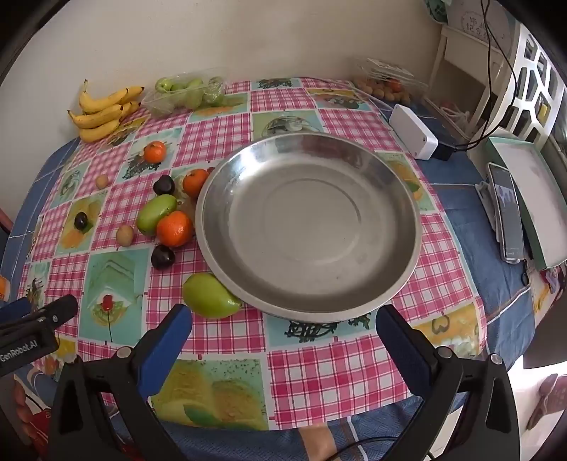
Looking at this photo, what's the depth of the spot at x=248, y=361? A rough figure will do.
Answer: 17 cm or so.
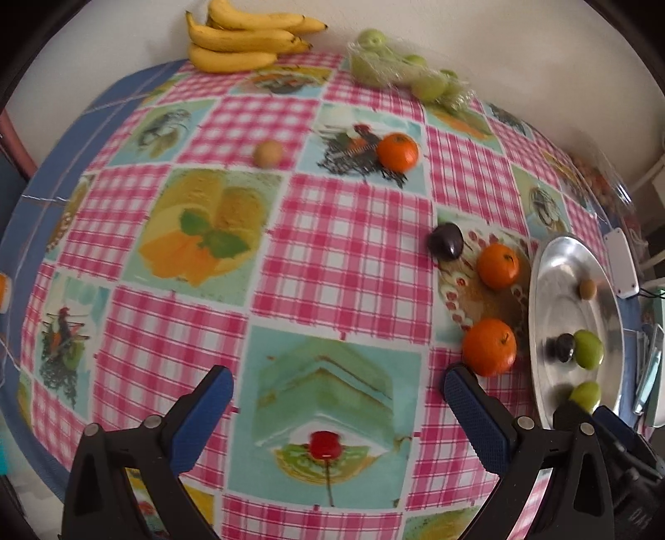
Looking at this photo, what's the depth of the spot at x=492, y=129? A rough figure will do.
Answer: 27 cm or so.
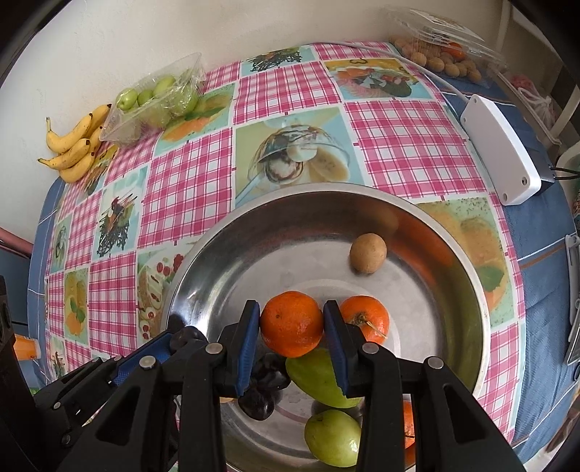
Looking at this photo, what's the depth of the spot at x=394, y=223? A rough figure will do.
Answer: 14 cm or so.
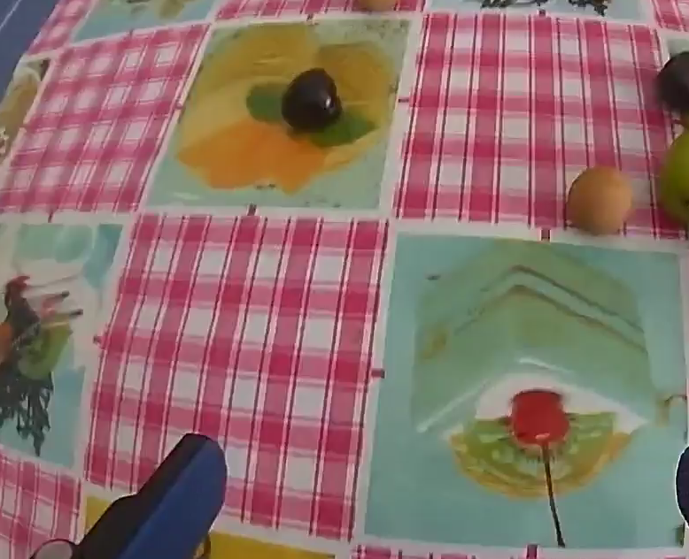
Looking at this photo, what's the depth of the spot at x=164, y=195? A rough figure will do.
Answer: 25 cm or so.
